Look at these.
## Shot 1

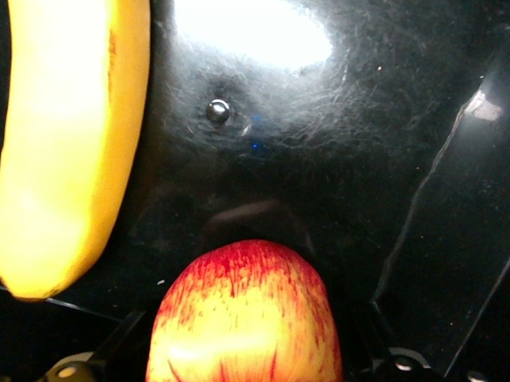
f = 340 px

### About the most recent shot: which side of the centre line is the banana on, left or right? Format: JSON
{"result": "left"}

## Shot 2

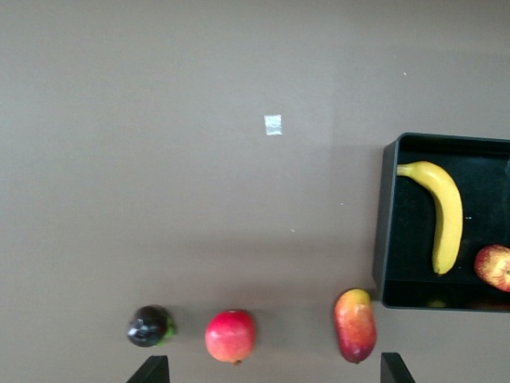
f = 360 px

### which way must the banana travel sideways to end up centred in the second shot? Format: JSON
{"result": "left"}

